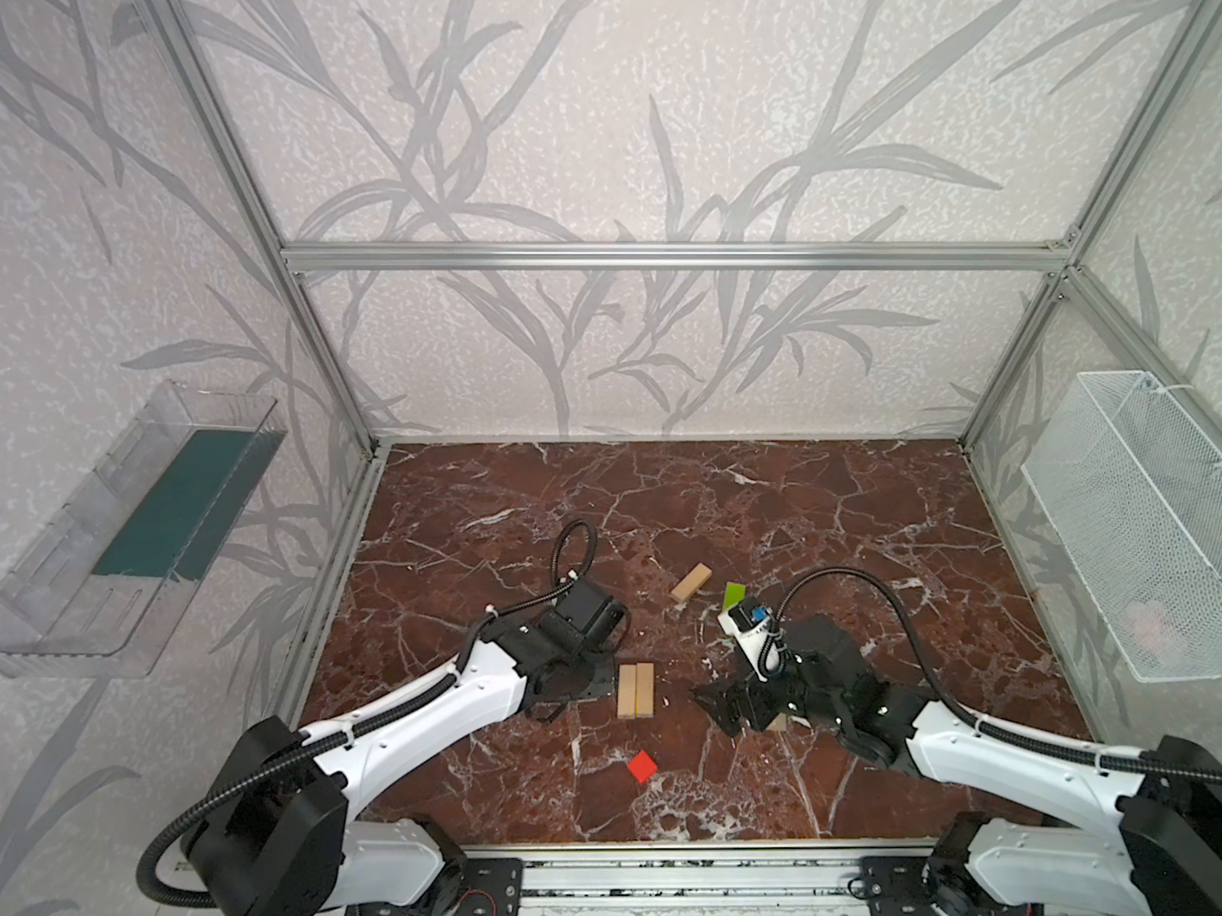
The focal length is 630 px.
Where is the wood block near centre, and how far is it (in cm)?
(644, 676), 92.3 cm
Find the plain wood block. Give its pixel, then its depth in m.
(626, 677), 0.917 m
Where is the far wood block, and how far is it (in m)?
(693, 578), 1.033 m
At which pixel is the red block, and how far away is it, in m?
(642, 766), 0.844 m
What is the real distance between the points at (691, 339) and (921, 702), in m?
0.716
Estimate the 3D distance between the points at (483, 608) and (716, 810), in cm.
46.0
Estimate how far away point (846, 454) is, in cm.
122.6
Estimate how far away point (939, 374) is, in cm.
117.6
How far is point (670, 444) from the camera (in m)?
1.239
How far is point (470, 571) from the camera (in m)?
1.054
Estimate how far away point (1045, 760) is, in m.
0.501
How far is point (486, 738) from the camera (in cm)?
87.6
